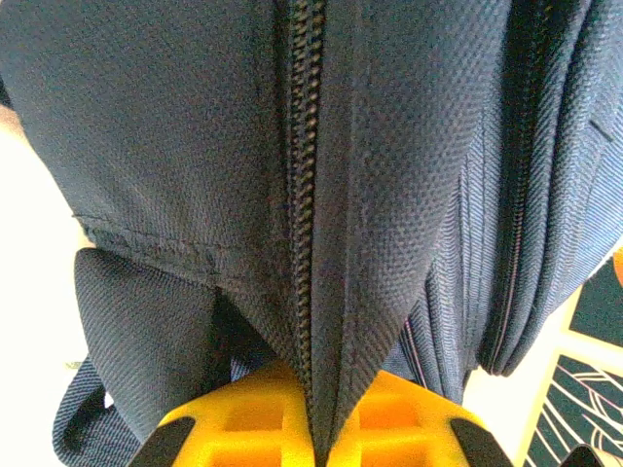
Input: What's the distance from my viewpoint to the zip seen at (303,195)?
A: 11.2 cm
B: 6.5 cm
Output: B
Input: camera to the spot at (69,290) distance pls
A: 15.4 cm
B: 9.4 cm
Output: A
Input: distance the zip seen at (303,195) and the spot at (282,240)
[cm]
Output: 1.0 cm.
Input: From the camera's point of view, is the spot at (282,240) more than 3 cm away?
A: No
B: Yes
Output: B
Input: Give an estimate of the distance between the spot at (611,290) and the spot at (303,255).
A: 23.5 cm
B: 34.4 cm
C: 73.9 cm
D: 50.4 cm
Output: C
